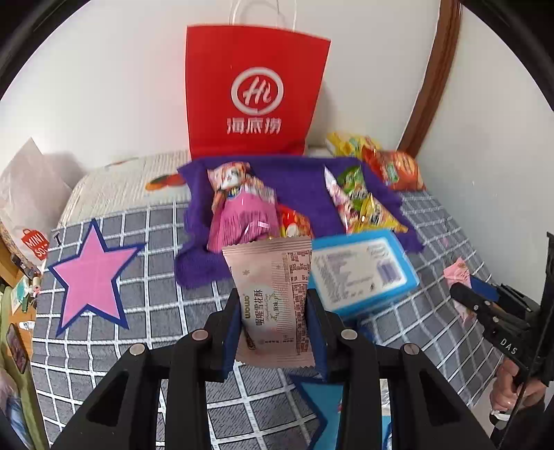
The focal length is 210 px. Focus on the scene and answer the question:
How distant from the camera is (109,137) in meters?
0.319

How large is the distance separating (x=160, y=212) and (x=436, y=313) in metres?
0.456

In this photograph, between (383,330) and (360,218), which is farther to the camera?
(360,218)

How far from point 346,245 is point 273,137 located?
249mm

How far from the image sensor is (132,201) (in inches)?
11.84

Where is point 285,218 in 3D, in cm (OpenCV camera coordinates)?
(1.6, -2.9, 27.5)

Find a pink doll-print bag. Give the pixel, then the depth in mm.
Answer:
(242,214), 238 mm

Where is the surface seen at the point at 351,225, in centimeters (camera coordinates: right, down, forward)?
(12.2, -2.4, 31.7)

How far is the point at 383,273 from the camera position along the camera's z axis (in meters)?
0.210

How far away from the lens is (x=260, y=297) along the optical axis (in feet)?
0.364

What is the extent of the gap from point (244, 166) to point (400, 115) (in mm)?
597

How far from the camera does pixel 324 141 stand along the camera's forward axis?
53.4 centimetres

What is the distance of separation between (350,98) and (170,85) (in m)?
0.436

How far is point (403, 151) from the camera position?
2.029ft

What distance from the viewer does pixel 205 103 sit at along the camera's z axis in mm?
271

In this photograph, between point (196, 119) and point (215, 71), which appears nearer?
point (215, 71)

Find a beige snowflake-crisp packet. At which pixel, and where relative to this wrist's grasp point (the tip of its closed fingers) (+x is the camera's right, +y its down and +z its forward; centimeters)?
[274,294], offset (0.0, -0.6, -1.9)

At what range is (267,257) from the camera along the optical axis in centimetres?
11.7

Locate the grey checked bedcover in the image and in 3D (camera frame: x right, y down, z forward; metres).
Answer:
[145,311], at (-0.145, 0.081, 0.201)

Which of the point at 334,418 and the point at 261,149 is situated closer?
the point at 334,418
